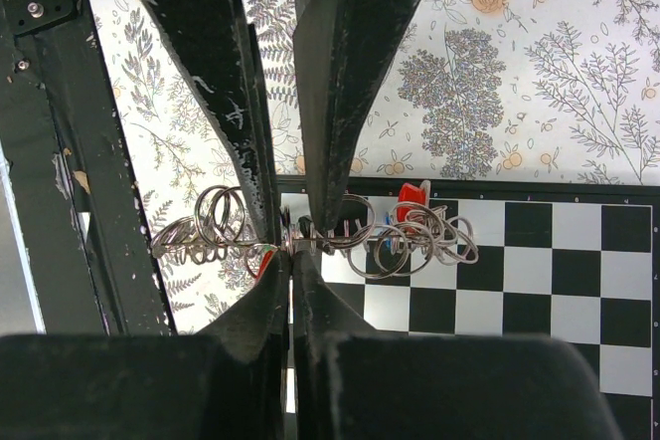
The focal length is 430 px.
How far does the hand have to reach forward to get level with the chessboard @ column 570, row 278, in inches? 3.4
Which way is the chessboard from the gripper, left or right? right
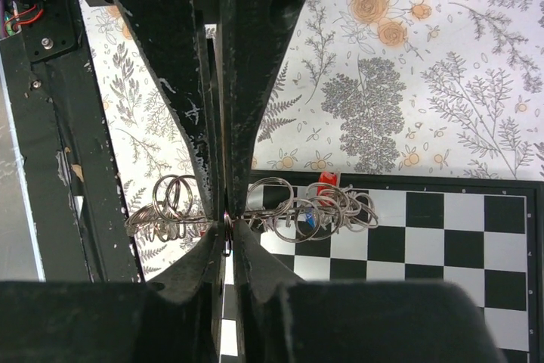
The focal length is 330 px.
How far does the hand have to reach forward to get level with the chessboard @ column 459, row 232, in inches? 3.3
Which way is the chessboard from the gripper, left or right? right
